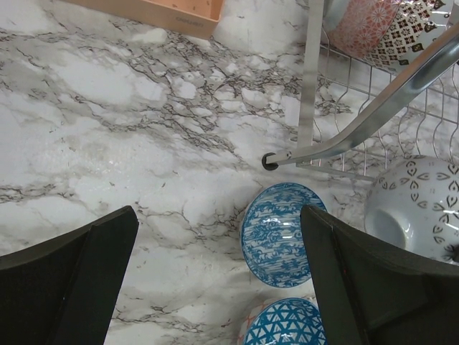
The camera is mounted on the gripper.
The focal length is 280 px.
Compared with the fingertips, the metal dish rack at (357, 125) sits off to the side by 10.8 centimeters right.
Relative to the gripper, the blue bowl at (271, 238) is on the right.
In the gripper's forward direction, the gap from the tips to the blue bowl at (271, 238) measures 8.9 centimeters.
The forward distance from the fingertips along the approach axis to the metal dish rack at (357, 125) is 9.3 centimeters.
